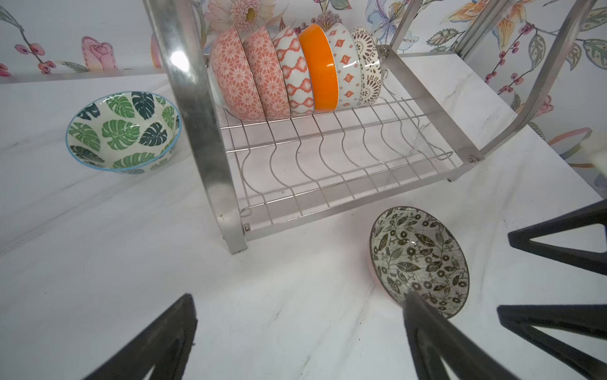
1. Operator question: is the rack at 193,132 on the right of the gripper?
no
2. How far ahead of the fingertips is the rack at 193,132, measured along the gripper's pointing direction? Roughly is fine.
67 millimetres
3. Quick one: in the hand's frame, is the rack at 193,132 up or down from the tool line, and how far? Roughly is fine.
up 56 millimetres
